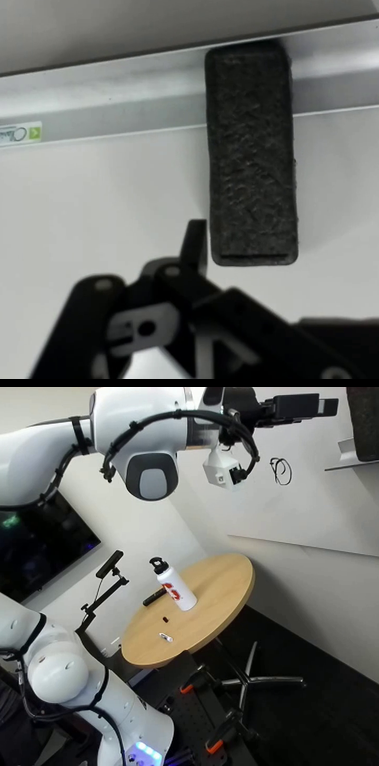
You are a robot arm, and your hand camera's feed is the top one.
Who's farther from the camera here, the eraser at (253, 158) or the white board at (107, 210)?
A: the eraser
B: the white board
B: the white board
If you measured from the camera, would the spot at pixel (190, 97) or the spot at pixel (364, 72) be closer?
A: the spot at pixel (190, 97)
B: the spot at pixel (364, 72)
B: the spot at pixel (364, 72)
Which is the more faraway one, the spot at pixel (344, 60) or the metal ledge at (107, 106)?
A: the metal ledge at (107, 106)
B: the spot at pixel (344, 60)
A: the metal ledge at (107, 106)
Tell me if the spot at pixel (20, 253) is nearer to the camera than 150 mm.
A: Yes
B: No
B: No
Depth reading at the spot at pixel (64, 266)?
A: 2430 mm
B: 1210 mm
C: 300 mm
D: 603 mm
C: 300 mm
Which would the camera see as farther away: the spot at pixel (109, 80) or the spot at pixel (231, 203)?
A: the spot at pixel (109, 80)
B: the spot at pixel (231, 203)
A: the spot at pixel (109, 80)
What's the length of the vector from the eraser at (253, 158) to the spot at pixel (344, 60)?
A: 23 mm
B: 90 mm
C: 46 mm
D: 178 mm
B: 90 mm
